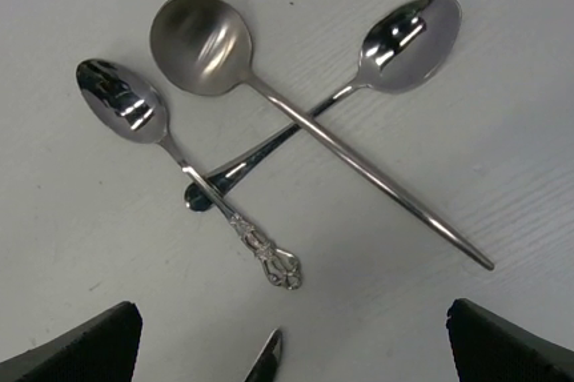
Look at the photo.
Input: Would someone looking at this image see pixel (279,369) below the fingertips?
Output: Yes.
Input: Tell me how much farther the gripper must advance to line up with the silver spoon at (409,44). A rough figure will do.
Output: That'd be 141mm.
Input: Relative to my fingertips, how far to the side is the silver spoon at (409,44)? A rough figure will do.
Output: Maybe 52mm to the right.
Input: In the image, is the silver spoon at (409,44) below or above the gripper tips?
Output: The silver spoon at (409,44) appears above the gripper tips in the image.
